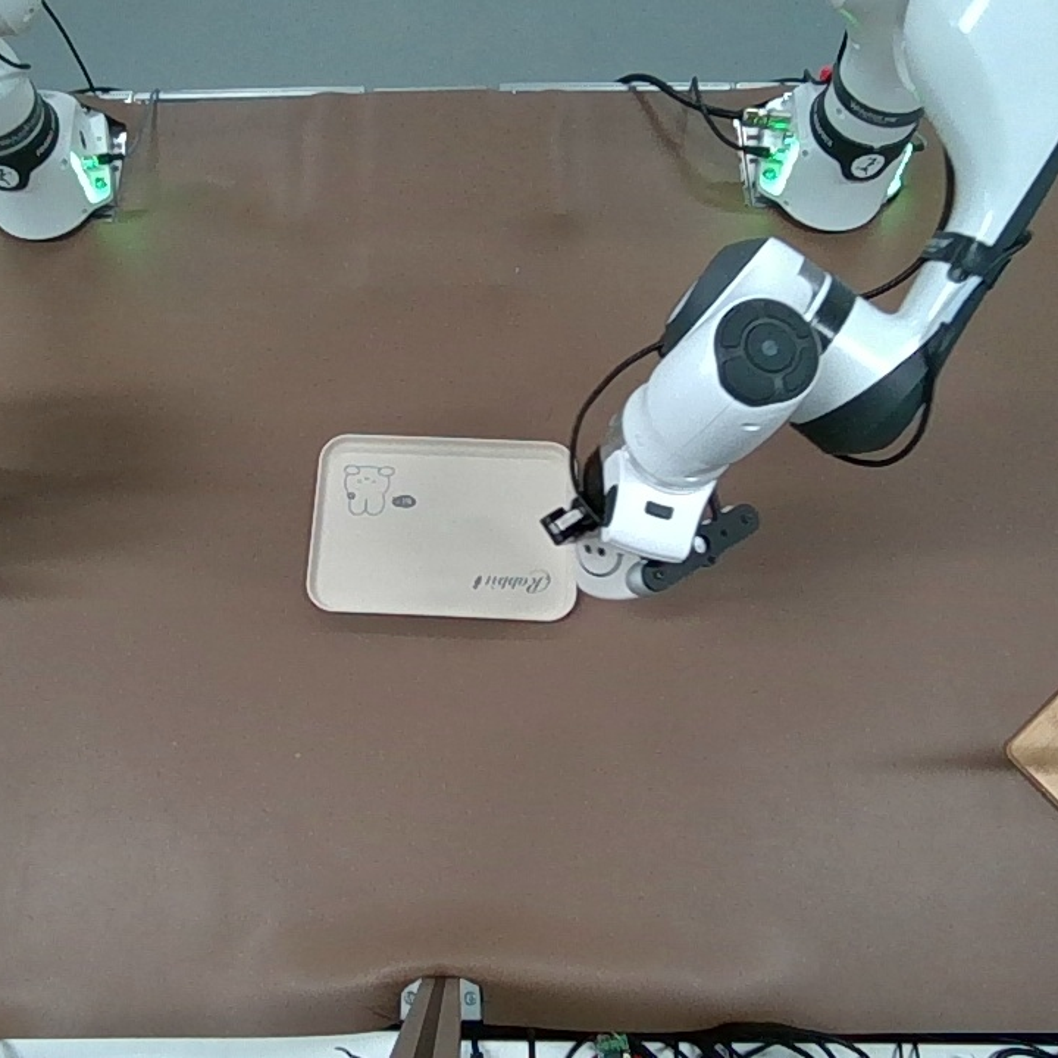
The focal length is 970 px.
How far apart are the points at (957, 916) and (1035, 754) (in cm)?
19.1
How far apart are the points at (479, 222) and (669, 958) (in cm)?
90.1
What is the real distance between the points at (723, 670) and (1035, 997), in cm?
42.0
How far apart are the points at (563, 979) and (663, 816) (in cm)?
19.3
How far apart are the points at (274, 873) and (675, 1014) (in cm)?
42.1
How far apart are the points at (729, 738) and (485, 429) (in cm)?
45.0
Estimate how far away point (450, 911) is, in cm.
98.3
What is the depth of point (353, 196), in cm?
128.9
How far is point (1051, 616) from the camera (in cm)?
108.3
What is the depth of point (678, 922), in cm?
97.7
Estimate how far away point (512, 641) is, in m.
1.084
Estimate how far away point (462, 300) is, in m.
1.231
